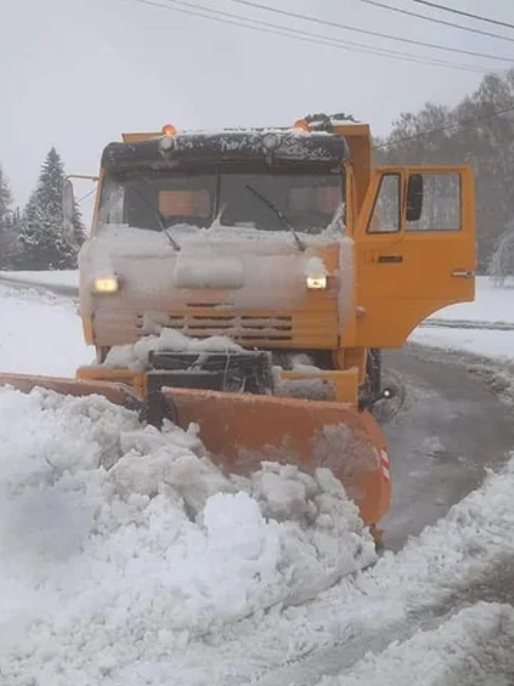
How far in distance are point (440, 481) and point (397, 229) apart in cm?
222

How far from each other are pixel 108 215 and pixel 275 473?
2.97 m

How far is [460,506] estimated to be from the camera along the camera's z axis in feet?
16.1

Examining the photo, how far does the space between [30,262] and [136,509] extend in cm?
5045

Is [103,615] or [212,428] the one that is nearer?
[103,615]

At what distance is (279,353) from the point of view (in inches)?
215

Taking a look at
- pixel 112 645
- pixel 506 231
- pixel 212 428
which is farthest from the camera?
pixel 506 231

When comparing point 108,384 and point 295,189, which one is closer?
point 108,384

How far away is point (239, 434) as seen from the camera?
4.36m

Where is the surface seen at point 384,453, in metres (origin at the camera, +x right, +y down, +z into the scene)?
(0.74, 0.65, 4.14)

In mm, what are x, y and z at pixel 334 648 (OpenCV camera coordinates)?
(345, 1359, 3086)

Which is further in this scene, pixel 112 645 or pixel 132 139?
pixel 132 139

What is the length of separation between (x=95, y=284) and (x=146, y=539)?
2.54m

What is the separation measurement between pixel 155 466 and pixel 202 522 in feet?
1.45

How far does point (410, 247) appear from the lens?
6.40 meters

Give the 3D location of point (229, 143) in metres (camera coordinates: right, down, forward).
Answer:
(-0.23, -1.61, 5.82)

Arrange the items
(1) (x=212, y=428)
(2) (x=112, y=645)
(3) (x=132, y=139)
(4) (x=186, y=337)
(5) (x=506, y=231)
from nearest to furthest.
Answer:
(2) (x=112, y=645) < (1) (x=212, y=428) < (4) (x=186, y=337) < (3) (x=132, y=139) < (5) (x=506, y=231)

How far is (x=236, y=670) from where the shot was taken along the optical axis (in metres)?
2.86

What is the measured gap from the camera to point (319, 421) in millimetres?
4114

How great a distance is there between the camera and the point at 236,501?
3727 mm

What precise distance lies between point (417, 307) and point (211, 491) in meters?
3.28

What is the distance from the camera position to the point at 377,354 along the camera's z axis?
8225mm

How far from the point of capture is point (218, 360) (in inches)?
199
